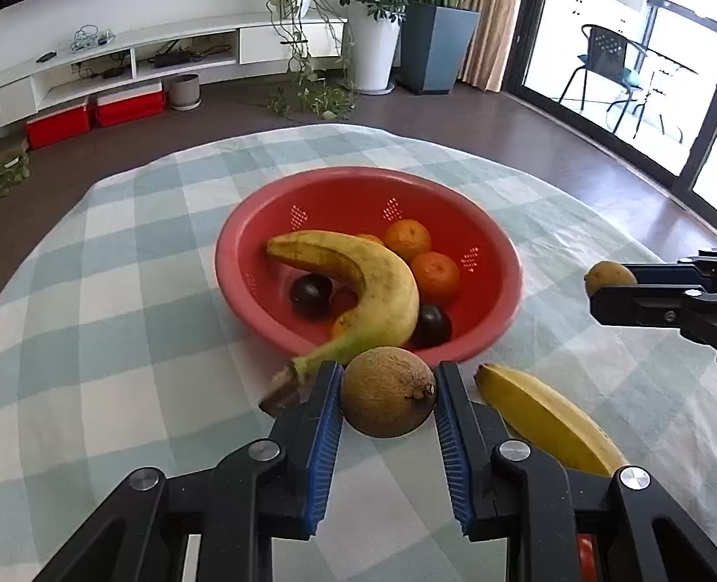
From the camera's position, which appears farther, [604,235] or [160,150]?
[160,150]

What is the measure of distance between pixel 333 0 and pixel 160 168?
6.326 ft

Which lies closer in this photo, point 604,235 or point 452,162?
point 604,235

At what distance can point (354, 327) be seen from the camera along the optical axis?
18.6cm

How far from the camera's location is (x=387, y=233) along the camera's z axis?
308 millimetres

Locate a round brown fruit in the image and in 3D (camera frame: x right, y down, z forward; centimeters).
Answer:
(389, 400), at (0.8, 2.9, 10.3)

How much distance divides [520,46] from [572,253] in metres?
2.630

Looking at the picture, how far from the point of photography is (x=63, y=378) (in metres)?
0.213

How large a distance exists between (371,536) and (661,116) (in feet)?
11.882

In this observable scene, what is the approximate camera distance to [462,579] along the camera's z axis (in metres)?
0.162

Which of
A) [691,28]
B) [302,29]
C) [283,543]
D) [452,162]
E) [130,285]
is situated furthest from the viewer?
[691,28]

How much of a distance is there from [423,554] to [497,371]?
116mm

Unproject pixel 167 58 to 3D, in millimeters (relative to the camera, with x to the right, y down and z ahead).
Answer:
(-941, -1093, 1549)

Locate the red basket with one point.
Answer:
[244, 272]

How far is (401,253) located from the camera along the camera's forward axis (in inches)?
11.76

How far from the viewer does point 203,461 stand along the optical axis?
0.648 feet

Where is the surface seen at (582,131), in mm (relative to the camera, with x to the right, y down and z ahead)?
(1381, -984, 2077)

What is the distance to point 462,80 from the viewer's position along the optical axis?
95.36 inches

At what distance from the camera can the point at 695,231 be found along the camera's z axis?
4.749ft
